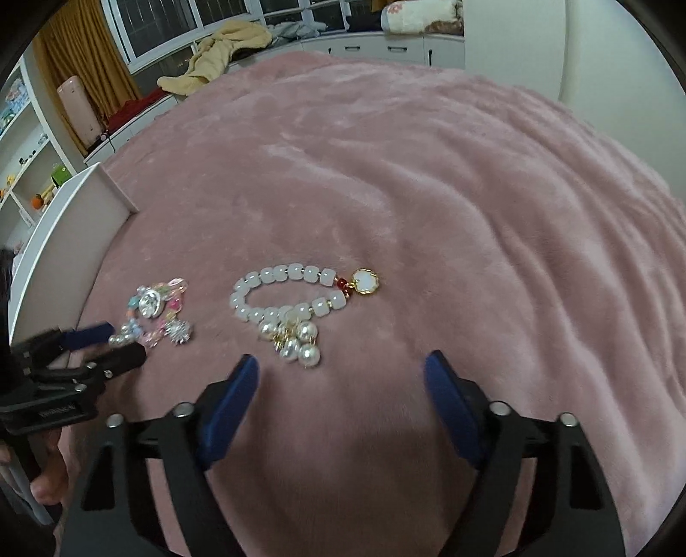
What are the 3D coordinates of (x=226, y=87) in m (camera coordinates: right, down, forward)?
(-0.276, -0.463, 0.442)

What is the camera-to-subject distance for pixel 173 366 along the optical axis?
0.14 metres

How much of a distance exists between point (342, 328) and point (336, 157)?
16.8 cm

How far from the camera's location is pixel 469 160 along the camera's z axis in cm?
18.2

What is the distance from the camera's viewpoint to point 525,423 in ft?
0.19

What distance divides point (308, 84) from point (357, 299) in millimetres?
470

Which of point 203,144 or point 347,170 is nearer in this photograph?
point 347,170

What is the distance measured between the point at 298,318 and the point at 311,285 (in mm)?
23

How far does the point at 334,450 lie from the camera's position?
10.1 cm

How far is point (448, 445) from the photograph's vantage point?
0.315ft

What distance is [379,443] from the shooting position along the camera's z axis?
0.10 metres

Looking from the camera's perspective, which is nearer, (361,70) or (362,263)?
(362,263)

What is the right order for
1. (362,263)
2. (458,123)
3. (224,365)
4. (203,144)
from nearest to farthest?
1. (224,365)
2. (362,263)
3. (458,123)
4. (203,144)

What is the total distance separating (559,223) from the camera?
0.429 ft

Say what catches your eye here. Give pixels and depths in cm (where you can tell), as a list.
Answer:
- white bead bracelet (287, 296)
- flower pendant (365, 282): 15.2 cm
- beige garment (223, 56)

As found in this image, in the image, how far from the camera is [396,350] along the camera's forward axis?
0.418 feet

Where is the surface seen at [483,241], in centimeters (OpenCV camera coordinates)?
(8.6, -2.7, 14.4)

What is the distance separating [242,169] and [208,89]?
449 mm
